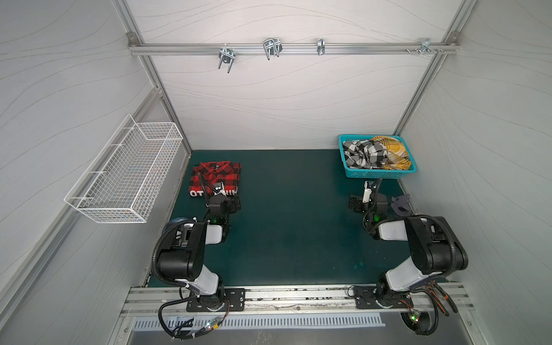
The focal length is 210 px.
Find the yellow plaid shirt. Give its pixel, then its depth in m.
(398, 157), 1.069 m
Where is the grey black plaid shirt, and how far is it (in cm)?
(369, 154), 109.1 cm
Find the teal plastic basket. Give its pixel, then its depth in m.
(380, 156), 1.044 m
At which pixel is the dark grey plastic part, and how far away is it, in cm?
(402, 200), 97.9 cm
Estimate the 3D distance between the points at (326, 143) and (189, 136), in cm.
80.3
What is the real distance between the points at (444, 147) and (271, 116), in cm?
78.2
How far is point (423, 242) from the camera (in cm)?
48.0
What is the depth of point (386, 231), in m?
0.67
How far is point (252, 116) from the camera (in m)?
1.09
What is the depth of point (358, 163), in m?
1.09
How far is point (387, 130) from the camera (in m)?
1.20
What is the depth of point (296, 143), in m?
1.27
